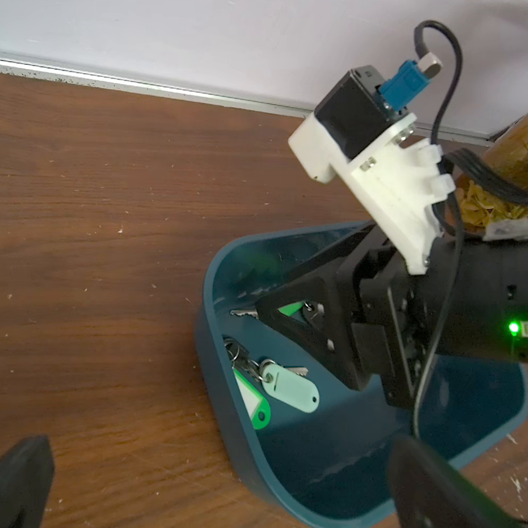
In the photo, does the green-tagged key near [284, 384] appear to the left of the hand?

no

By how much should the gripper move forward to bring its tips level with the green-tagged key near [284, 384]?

about 13.0 centimeters

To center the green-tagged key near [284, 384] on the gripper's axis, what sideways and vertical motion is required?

right: 5.3 centimeters, then down: 12.1 centimeters

